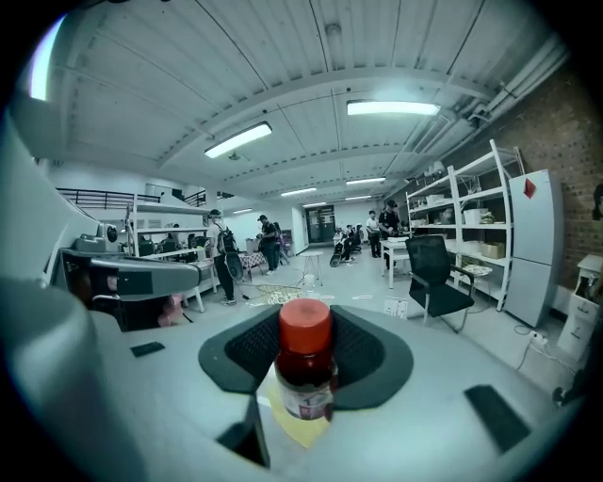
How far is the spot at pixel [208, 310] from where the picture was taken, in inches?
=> 78.4
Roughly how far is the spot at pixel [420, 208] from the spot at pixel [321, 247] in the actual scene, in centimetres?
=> 402.0
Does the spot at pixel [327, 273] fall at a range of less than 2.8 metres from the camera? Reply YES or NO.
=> NO.
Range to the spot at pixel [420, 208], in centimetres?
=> 286.7
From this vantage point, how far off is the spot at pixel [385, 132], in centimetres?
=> 216.7
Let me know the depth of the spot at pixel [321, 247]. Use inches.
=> 240.6
